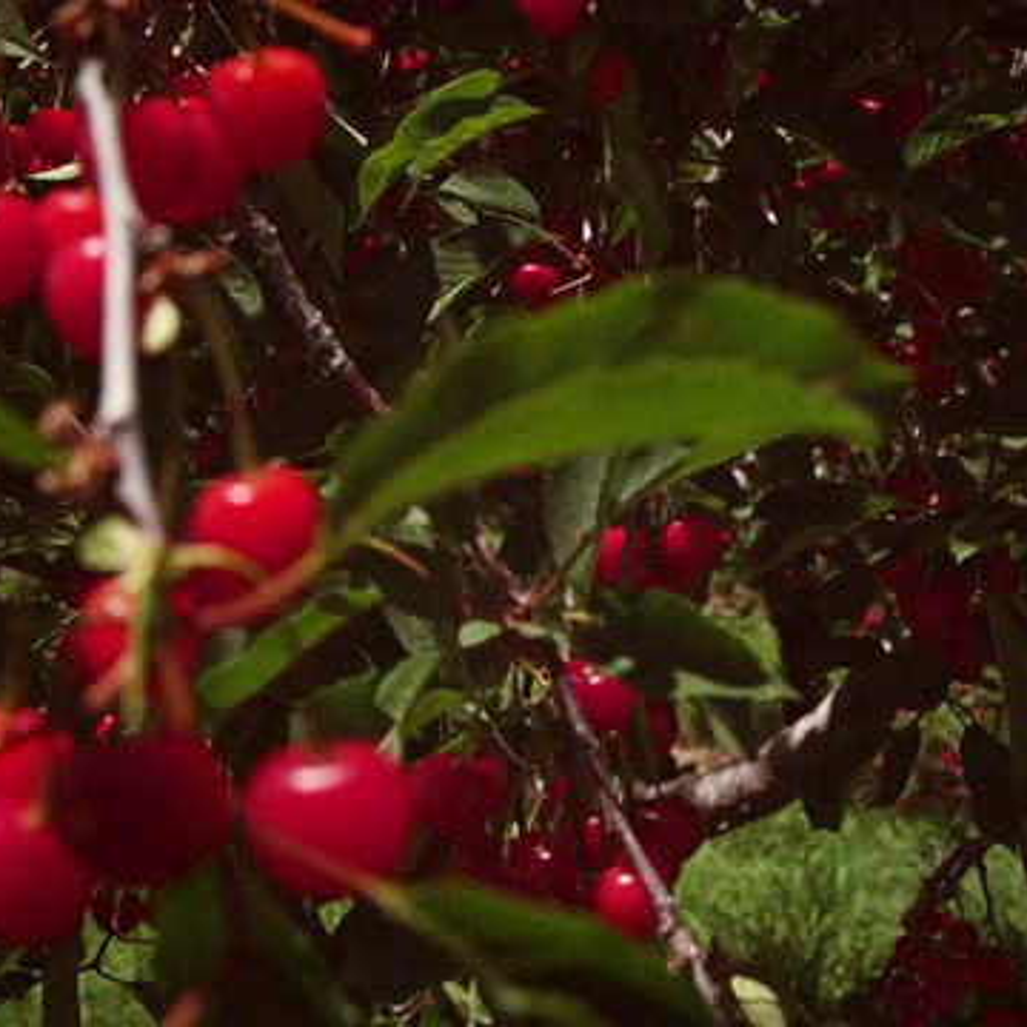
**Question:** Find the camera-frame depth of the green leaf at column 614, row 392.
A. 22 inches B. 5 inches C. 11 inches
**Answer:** C

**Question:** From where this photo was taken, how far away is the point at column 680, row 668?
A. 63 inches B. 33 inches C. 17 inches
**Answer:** C

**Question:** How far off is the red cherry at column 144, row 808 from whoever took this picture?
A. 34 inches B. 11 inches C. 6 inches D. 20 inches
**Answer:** B

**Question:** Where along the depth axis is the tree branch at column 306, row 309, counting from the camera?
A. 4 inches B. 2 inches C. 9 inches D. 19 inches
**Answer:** D

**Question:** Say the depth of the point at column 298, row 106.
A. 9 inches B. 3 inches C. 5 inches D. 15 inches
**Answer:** D

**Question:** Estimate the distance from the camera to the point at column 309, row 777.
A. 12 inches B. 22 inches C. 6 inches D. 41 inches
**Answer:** A

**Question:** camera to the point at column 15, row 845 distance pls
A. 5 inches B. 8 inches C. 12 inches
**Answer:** C

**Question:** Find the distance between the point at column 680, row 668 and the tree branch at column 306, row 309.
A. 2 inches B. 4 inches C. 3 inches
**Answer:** B

